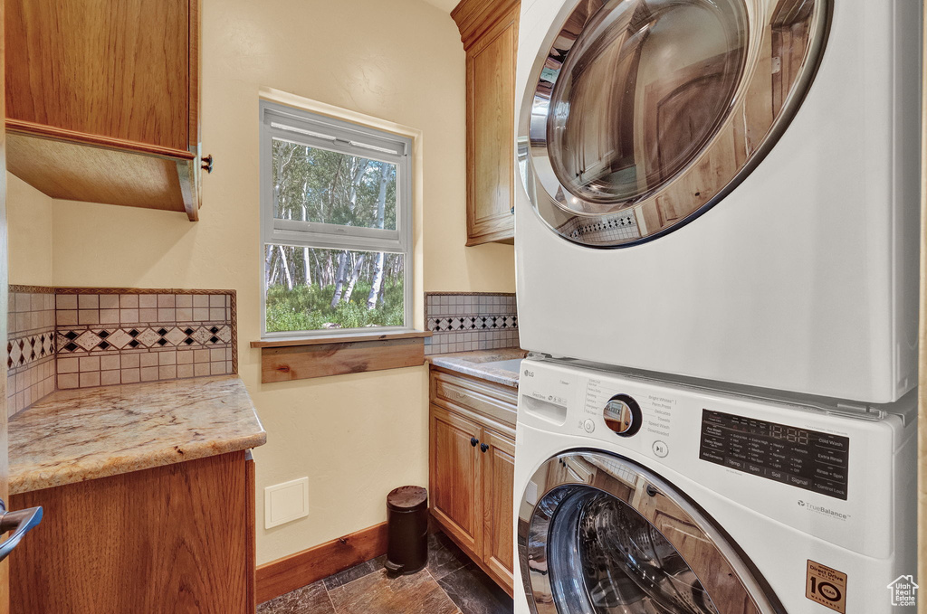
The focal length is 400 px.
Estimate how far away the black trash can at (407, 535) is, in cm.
169.5
